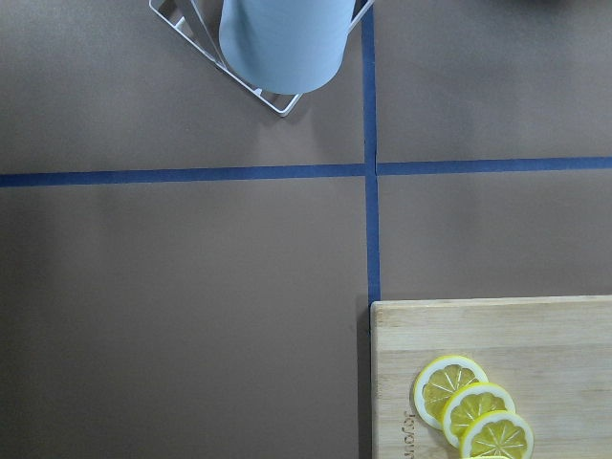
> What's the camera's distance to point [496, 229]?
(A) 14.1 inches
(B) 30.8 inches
(A)
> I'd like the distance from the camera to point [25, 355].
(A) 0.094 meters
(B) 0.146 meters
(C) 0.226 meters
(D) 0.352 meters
(D)
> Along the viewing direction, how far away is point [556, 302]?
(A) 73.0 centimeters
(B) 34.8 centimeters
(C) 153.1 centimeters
(B)
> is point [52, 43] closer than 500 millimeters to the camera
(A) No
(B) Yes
(B)
